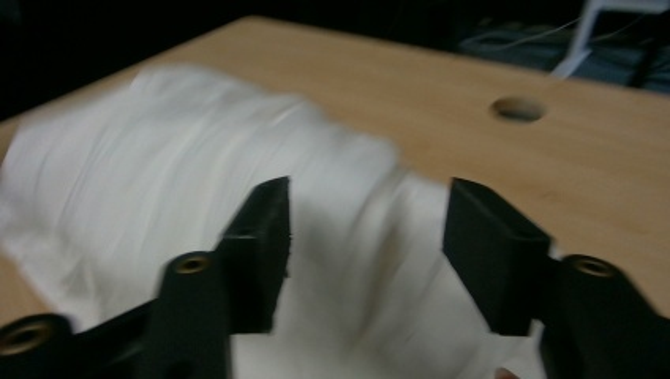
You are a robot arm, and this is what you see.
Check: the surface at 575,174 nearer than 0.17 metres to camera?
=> No.
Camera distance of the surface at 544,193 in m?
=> 0.255 metres.
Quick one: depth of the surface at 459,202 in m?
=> 0.097 metres.
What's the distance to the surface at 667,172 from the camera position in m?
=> 0.254 metres.
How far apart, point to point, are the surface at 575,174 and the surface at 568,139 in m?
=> 0.045 metres.
